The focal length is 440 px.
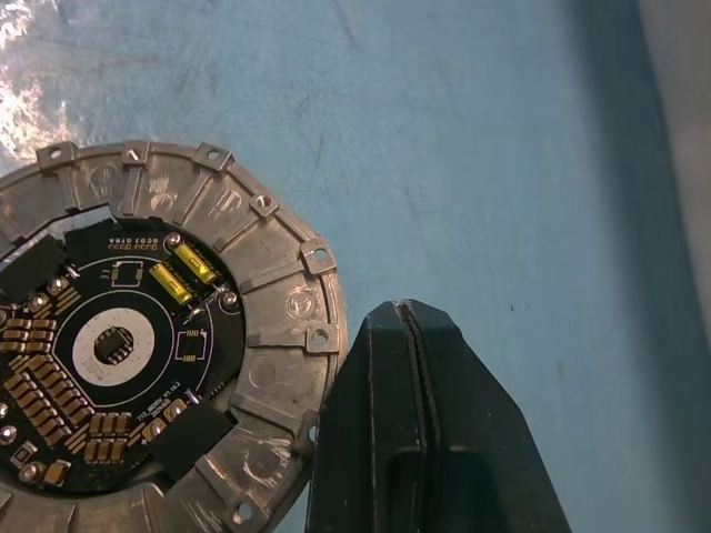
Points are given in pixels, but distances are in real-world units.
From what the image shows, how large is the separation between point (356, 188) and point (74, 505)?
14.1 centimetres

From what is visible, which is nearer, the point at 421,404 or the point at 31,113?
the point at 421,404

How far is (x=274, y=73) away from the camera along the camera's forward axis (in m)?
0.176

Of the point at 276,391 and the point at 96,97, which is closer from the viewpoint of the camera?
the point at 276,391

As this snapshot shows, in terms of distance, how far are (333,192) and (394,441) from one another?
13.1 centimetres

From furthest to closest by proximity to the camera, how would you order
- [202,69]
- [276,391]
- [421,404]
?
1. [202,69]
2. [276,391]
3. [421,404]

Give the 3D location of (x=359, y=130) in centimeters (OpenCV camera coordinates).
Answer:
(0.4, -6.2, 19.3)

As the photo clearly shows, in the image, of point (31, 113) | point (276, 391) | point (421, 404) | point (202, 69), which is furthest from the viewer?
point (202, 69)

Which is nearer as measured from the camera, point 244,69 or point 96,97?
point 96,97

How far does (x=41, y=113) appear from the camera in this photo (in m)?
0.132

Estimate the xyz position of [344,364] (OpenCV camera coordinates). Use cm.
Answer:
(-0.1, 1.6, 7.5)

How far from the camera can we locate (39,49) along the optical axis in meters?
0.135

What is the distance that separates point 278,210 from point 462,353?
5.3 cm

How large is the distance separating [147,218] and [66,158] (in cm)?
2.3

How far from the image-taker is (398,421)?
0.063 metres

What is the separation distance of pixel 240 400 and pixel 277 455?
1.3 cm

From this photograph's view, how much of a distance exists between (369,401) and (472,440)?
0.051 feet

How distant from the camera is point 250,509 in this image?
0.081 meters

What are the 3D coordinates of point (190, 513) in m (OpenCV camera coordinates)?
(-0.030, 0.045, 0.081)

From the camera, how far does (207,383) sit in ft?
0.304

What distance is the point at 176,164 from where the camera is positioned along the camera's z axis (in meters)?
0.103

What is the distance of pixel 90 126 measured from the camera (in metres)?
0.138

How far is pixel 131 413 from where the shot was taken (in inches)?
3.57
